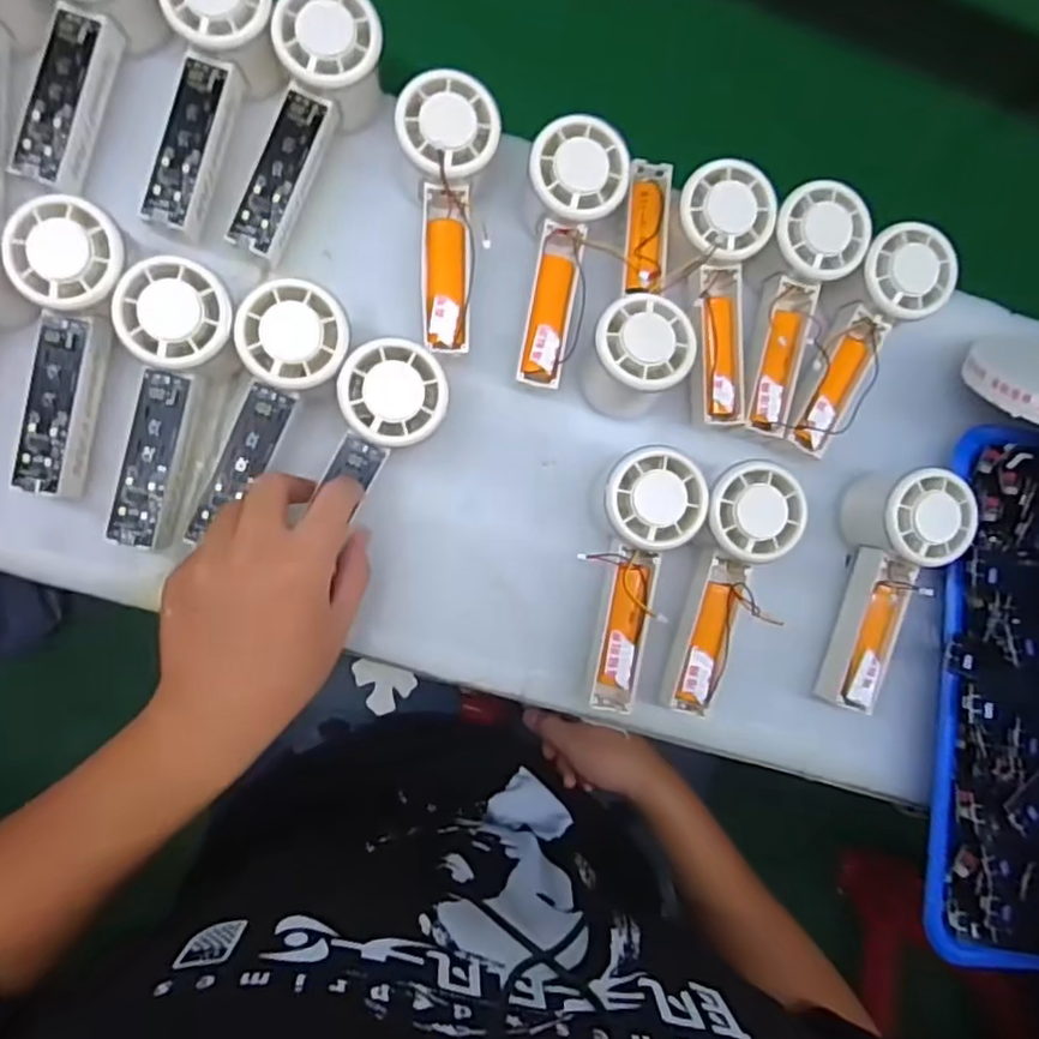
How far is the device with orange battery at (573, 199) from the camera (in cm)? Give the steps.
Edge pixels: (573, 113), (556, 387)
Real span ≈ 16.5 cm
Apparent span = √((573 − 556)² + (387 − 113)²) = 275 px
Focal length ≈ 720 px
Depth = focal length × real span ÷ apparent span = 720 × 16.5 ÷ 275 = 43.2 cm
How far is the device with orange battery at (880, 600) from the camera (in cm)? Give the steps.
Edge pixels: (904, 475), (870, 713)
Real span ≈ 14.9 cm
Apparent span = √((904 − 870)² + (713 − 475)²) = 240 px
Depth = focal length × real span ÷ apparent span = 720 × 14.9 ÷ 240 = 44.7 cm
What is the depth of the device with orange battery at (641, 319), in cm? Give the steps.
Edge pixels: (669, 165), (605, 415)
Real span ≈ 15.9 cm
Apparent span = √((669 − 605)² + (415 − 165)²) = 258 px
Depth = focal length × real span ÷ apparent span = 720 × 15.9 ÷ 258 = 44.4 cm
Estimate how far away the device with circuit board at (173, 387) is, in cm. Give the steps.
Edge pixels: (168, 254), (160, 549)
Real span ≈ 16.0 cm
Apparent span = √((168 − 160)² + (549 − 254)²) = 295 px
Depth = focal length × real span ÷ apparent span = 720 × 16.0 ÷ 295 = 39.1 cm
